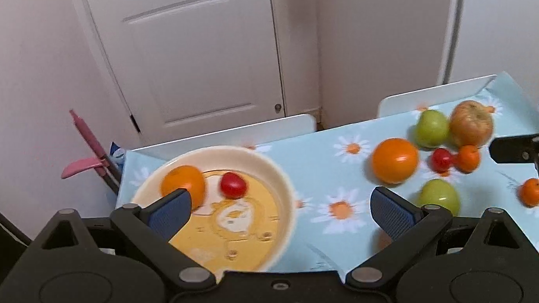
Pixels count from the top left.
Prompt: Measured horizontally, which side edge of the photo is a longer distance from the green apple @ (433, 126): left or right?
Response: Left

Prompt: If a tool must reach the small red fruit @ (233, 186) from the side not facing the green apple, is that left or right, from the camera's view?
Response: Left

Prompt: A mislabeled point sits on the green fruit @ (435, 191) although it was supposed to mark the small red fruit @ (233, 186). Is the mistake an offset to the right or left?
Response: Right

